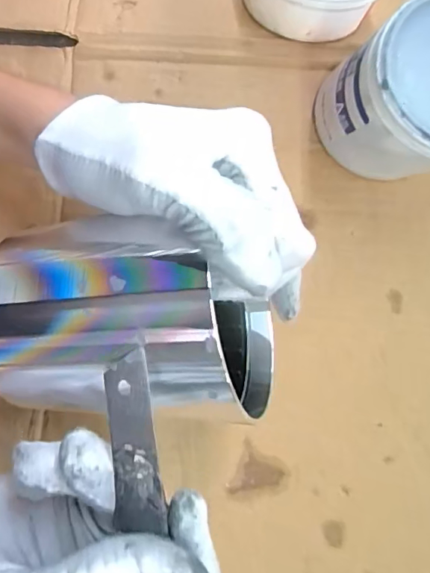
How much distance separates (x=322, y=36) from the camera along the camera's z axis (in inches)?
11.62

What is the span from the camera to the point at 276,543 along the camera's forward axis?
0.29 m

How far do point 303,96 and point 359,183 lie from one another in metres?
0.07

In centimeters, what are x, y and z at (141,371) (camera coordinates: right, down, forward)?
(-2.9, 2.8, 17.1)

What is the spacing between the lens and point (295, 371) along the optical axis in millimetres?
297

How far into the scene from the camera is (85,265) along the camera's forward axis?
0.648 ft

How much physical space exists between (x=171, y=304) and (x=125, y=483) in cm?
6.3

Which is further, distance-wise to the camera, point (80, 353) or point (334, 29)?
point (334, 29)

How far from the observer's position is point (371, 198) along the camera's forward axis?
1.036ft

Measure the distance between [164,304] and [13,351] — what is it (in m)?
0.08

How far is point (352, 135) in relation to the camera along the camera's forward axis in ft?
0.90

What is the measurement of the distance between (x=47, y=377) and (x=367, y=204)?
0.716 feet

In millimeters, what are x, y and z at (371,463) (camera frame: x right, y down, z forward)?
(74, 88, 306)

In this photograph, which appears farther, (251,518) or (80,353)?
(251,518)

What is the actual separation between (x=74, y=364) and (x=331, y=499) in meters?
0.17

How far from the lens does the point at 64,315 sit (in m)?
0.20

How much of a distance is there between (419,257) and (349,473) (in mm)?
129

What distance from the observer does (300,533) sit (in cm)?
29.7

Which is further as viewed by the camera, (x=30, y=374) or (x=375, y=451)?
(x=375, y=451)

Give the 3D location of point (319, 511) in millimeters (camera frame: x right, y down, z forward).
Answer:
(46, 112, 300)

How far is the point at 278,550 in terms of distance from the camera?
0.29m
